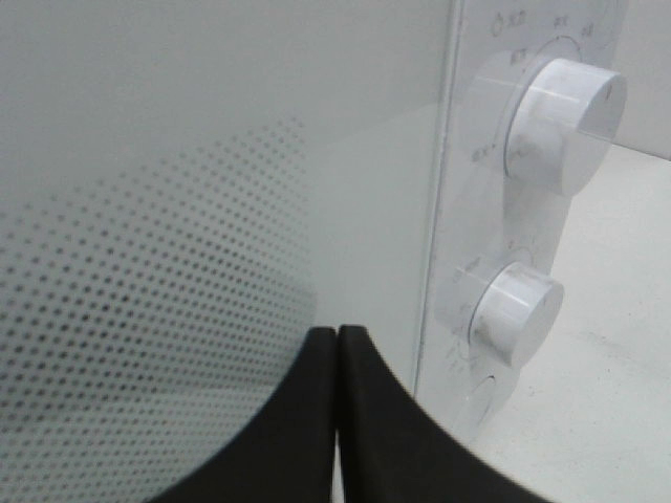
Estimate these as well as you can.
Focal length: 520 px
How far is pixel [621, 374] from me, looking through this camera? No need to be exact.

The camera is 12 inches from pixel [621, 374].

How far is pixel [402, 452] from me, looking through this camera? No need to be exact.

The camera is 3 inches from pixel [402, 452].

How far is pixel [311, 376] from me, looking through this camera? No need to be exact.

The camera is 4 inches from pixel [311, 376].

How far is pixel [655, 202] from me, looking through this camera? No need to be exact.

The camera is 17 inches from pixel [655, 202].

